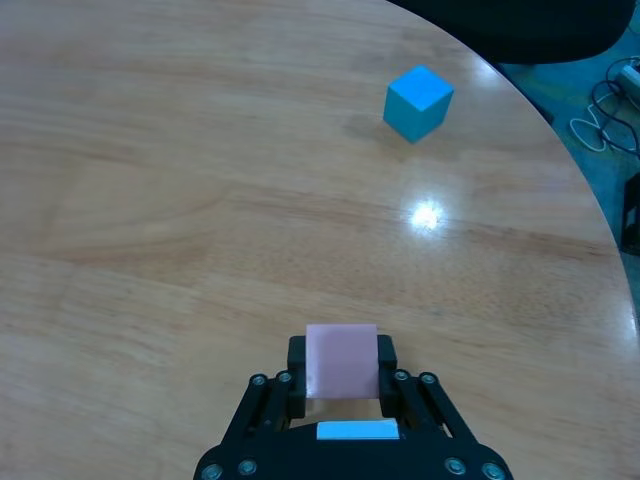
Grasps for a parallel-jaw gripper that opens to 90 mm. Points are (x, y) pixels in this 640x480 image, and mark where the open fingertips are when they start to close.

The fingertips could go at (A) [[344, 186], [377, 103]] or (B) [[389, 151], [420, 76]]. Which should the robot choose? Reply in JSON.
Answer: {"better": "B", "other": "finger_hits_object"}

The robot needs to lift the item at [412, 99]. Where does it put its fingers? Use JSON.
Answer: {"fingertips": [[379, 93], [439, 144]]}

